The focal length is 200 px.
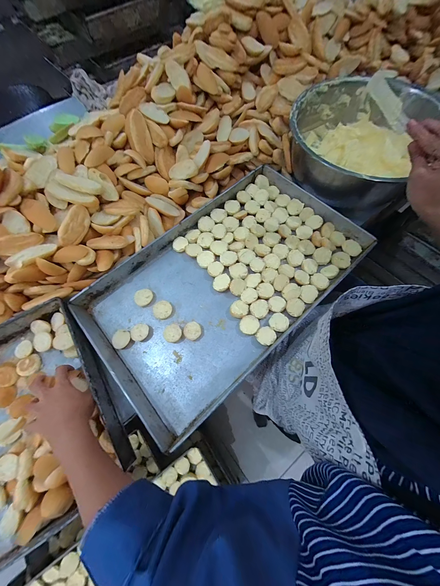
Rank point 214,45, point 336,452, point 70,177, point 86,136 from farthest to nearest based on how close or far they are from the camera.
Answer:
point 214,45, point 86,136, point 70,177, point 336,452

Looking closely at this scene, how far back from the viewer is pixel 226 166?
51.0cm

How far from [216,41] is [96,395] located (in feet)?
2.896

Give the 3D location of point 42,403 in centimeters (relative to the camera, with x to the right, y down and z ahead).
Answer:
(-29.2, 18.2, 32.2)

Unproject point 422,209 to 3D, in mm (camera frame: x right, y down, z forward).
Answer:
(340, -142, 330)

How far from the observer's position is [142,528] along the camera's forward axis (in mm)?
227

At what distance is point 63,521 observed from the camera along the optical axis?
29.6cm

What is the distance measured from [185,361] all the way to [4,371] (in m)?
0.362

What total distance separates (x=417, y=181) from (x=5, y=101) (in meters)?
1.838

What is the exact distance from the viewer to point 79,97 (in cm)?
73.4

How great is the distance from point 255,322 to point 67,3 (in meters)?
1.190

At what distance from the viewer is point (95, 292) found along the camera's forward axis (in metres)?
0.450

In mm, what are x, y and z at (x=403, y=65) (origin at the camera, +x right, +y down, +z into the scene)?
(622, -772, 664)

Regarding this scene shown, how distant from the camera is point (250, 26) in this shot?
1.705 feet

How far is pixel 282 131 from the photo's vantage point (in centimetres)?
55.9

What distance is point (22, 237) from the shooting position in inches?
15.24

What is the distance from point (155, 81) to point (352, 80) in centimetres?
53.7

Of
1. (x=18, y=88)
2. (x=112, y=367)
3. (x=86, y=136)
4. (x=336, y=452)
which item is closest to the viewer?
(x=336, y=452)

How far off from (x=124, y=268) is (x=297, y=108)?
0.579 m

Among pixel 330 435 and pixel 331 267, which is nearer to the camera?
pixel 330 435

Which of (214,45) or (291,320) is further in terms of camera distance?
(214,45)

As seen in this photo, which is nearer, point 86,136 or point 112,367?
point 112,367

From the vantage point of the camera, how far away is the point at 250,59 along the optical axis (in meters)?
0.529
